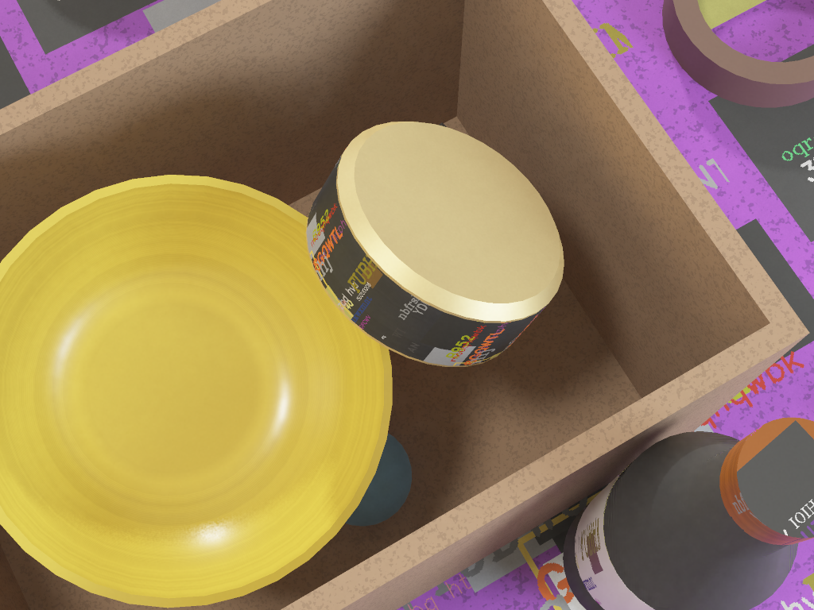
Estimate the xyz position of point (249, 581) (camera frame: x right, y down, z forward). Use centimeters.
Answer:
(-5.2, 9.1, 37.3)

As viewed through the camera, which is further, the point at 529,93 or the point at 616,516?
the point at 529,93

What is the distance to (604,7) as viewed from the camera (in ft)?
1.92

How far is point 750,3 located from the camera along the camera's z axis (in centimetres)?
58.5

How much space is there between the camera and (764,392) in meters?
0.52

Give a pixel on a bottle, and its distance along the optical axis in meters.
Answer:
[697,523], 0.322 meters

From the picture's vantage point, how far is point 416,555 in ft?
1.10

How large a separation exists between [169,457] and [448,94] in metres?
0.23

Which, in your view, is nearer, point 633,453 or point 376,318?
point 376,318

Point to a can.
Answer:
[433,244]

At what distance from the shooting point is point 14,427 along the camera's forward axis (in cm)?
37.2

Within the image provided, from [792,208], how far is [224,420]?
0.30 metres

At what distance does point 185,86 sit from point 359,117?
113 mm

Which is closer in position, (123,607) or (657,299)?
(657,299)

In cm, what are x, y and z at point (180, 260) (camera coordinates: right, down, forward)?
(-8.0, -1.6, 40.2)

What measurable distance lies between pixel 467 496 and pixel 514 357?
6.8 cm

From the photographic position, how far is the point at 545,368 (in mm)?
524

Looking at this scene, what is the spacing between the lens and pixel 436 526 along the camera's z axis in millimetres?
338

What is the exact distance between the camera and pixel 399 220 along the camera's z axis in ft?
1.17
